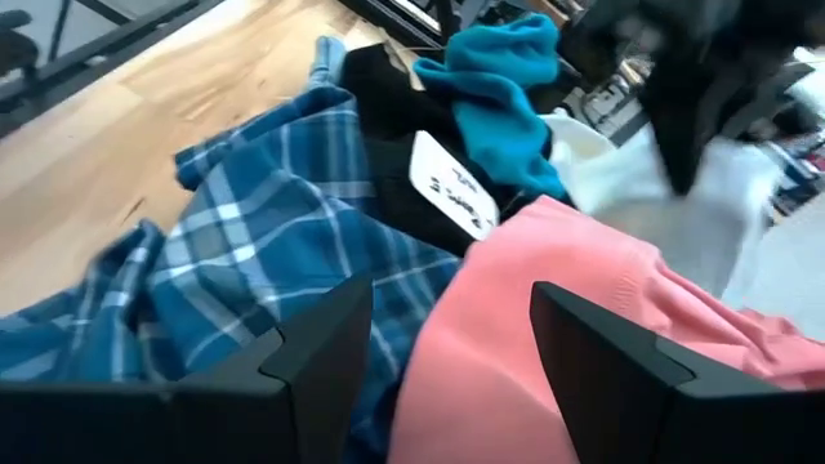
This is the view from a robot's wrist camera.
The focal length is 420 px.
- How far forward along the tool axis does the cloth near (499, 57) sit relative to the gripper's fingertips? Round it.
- Close to 15cm.
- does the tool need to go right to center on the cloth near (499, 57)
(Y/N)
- Y
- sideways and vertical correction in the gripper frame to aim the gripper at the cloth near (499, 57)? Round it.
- Move 4cm right and 7cm up.
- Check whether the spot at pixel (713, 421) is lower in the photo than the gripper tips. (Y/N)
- Y.
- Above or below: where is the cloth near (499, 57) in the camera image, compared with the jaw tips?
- In the camera image, the cloth near (499, 57) is above the jaw tips.
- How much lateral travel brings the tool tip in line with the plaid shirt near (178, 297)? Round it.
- From here, 7cm left.
